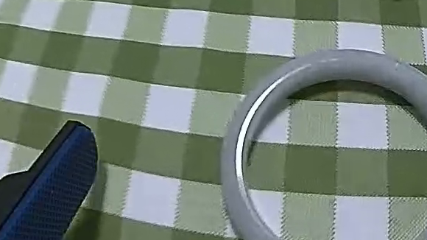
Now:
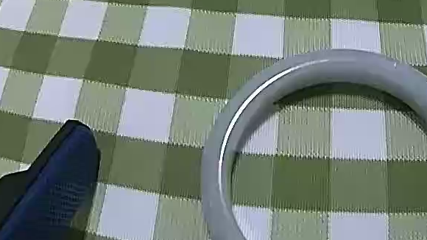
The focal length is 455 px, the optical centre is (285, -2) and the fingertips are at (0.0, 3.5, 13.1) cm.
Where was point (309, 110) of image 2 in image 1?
[317, 104]
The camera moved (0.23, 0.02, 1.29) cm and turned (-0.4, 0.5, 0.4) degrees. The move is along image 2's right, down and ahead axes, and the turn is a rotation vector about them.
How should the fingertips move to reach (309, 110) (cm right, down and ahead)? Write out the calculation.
In image 1: (317, 104)
Lens distortion: small
Corrected for the turn = (317, 104) rotated by (0.4, -0.5, -0.4) degrees = (314, 100)
Parallax in y = 100 - 110 = -10 px
Pixels from centre = 100 - (-2) = 102 px
Depth = (focal length · move down - pixels from centre · move ahead) / parallax = (455 · 0.02 - 102 · 1.29) / (-10) = (9.1 - 131.58) / (-10) = -122.48 / (-10) = 12.2 cm
Right of the camera = (x - centre x) · depth / focal length = (309 - 285) · 12.2 / 455 = 0.6 cm
Down from the camera = (y - centre y) · depth / focal length = (110 - (-2)) · 12.2 / 455 = 3.0 cm
Offset = (right, down, depth) - fingertips = (0.6, 3.0, 12.2) - (0.0, 3.5, 13.1) = (0.6, -0.5, -0.9) cm
Between the fingers? yes
